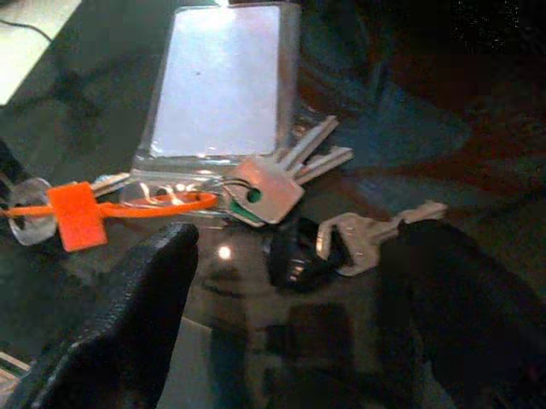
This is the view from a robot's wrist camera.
**does pixel (473, 187) exceed 60 mm in distance from the camera**
Yes.

**does the keys seen at (274, 192) exceed 200 mm in distance from the camera**
No.

**does the orange tag seen at (75, 216) exceed 78 mm in distance from the camera**
Yes.

**does pixel (126, 82) exceed 360 mm in distance from the camera**
No.

**does pixel (104, 291) exceed 90 mm in distance from the camera**
No.

